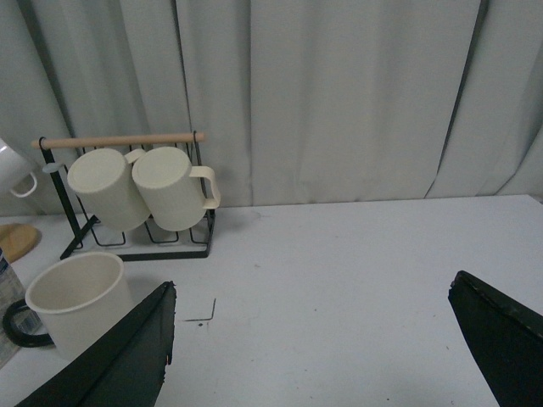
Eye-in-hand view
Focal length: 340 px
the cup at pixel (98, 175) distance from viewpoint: 43 centimeters
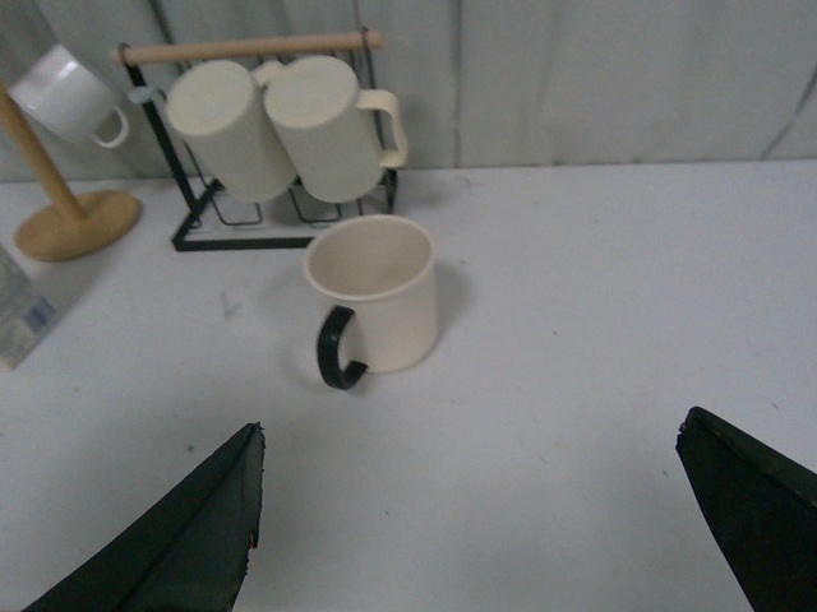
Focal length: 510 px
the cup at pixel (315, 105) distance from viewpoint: 39 centimeters
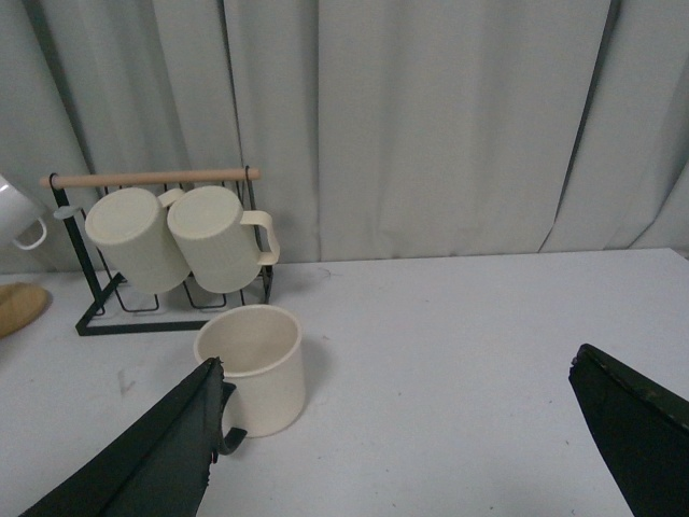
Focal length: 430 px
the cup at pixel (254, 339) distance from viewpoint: 44 centimeters
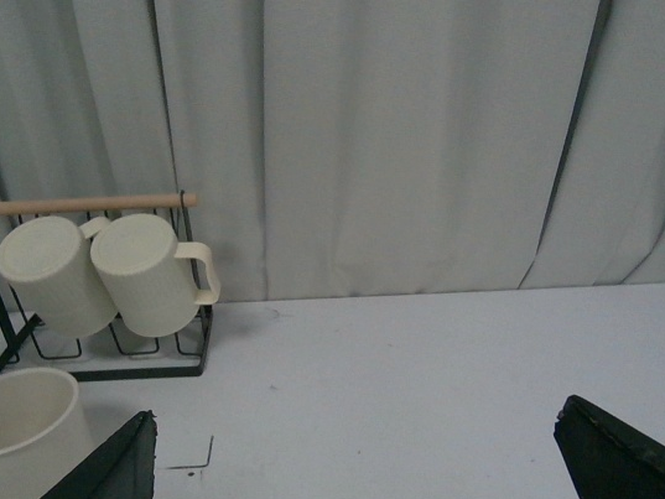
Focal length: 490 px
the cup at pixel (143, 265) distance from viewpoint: 43 centimeters
